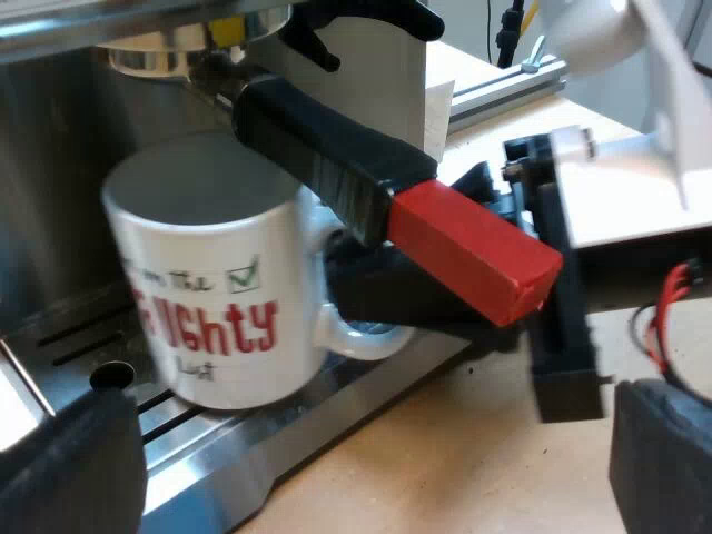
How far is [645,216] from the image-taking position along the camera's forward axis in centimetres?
21.3

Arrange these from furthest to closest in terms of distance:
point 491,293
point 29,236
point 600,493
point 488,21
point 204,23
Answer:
1. point 488,21
2. point 600,493
3. point 29,236
4. point 204,23
5. point 491,293

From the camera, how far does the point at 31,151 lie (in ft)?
0.934

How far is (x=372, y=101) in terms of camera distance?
16.58 inches

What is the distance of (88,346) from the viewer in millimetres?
322

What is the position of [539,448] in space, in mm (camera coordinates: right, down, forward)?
(94, 89, 366)

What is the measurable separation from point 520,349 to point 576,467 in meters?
0.087

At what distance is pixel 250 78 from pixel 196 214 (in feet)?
0.185

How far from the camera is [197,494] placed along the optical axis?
0.277 m

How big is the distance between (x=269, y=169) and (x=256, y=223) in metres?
0.035

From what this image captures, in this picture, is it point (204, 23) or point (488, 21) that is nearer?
point (204, 23)

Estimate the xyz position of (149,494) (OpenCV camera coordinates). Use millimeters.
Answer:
(-85, 83, 267)

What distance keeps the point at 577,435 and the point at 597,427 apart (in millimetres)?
15

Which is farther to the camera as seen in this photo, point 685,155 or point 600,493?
point 600,493

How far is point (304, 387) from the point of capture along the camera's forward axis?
1.034 ft

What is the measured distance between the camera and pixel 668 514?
0.100 metres

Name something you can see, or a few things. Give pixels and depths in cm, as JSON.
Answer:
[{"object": "white mug", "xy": [211, 300], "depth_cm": 25.3}]

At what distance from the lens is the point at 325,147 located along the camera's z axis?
0.200 m
